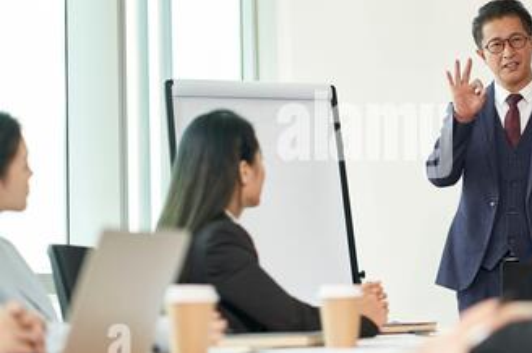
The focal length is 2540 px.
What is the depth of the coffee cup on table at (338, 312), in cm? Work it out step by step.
Edge pixels: (340, 284), (340, 348)
Real span ≈ 12.9 cm
Span in the image = 348 - 284 = 64 px
Depth = focal length · real span / span in the image = 2540 · 12.9 / 64 = 512.0 cm
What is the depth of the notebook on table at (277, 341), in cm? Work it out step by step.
Edge pixels: (219, 342), (322, 339)
Real span ≈ 20.9 cm
Span in the image = √((322 - 219)² + (342 - 339)²) = 103 px
Depth = focal length · real span / span in the image = 2540 · 20.9 / 103 = 515.4 cm
